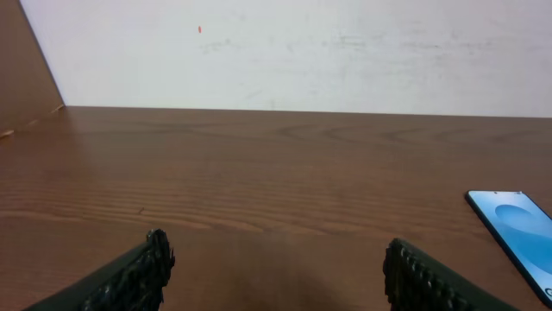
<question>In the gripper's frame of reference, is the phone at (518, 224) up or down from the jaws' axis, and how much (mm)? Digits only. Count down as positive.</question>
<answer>137</answer>
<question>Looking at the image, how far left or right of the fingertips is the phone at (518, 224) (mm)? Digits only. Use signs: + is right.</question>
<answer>275</answer>
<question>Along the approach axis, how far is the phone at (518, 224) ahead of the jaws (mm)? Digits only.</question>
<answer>180</answer>
